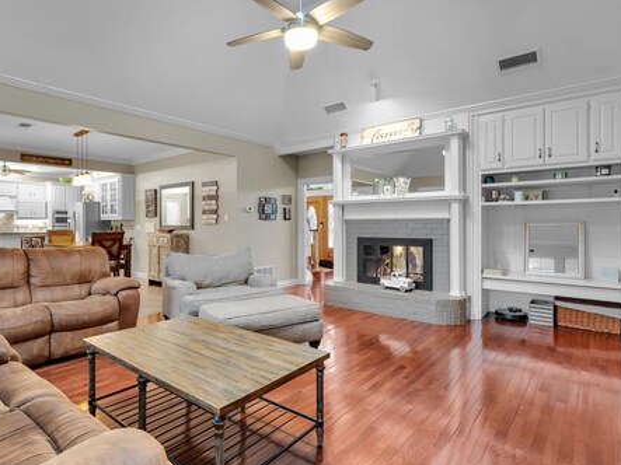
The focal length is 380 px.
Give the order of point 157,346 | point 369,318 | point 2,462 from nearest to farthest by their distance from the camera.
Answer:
point 2,462 → point 157,346 → point 369,318

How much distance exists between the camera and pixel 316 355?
6.88ft

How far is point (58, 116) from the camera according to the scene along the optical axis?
156 inches

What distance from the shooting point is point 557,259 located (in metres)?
4.81

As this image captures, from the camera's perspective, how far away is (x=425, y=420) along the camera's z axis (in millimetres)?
2442

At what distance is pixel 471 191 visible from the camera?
505 cm

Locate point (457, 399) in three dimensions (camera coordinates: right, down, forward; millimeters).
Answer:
(997, 1161, 2753)

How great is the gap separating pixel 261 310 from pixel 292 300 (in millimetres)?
439

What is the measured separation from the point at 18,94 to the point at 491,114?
17.8ft

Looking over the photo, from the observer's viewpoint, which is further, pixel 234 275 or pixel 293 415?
pixel 234 275

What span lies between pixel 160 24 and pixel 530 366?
482 centimetres

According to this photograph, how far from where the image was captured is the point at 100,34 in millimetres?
3593

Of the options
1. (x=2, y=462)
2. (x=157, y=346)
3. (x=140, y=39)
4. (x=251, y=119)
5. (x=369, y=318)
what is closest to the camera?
(x=2, y=462)

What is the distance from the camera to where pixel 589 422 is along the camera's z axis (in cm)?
253

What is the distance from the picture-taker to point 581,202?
4454 mm

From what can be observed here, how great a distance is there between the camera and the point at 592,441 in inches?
90.9

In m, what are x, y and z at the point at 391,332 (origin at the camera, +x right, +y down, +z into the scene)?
(0.87, 1.12, 4.33)

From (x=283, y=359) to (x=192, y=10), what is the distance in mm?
3732

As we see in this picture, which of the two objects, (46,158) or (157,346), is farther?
(46,158)

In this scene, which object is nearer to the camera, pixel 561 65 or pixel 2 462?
pixel 2 462

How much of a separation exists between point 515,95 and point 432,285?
2.51 m

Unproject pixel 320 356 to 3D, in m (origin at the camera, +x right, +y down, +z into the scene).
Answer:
(0.04, 0.68, 2.08)

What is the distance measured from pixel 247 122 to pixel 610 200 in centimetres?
468
